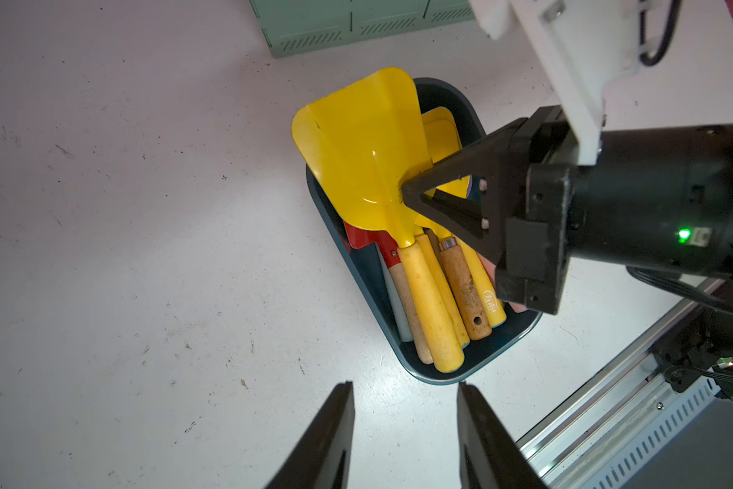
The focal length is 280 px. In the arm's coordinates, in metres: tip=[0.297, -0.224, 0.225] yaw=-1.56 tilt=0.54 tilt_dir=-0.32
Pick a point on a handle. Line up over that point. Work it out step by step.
Handle: at (434, 316)
Where the gripper would land: (369, 311)
Error right in the picture ≈ 0.053 m
Error up in the picture ≈ -0.004 m
Picture right, in the arm's axes = (cos(yaw), sin(yaw)) = (cos(-1.56), sin(-1.56)) = (0.011, -1.000)
Picture up, in the arm's axes = (-sin(yaw), cos(yaw)) = (1.000, 0.011)
Move = error right * picture right + error up * picture up = 0.053 * (0.011, -1.000) + (-0.004) * (1.000, 0.011) = (-0.003, -0.053) m
Goal = tip + move = (0.297, -0.224) + (-0.003, -0.053) = (0.294, -0.277) m
Distance to move = sqrt((-0.003)^2 + (-0.053)^2) = 0.053 m
Lined up before the move (within 0.02 m)? 0.053 >= 0.02, so no
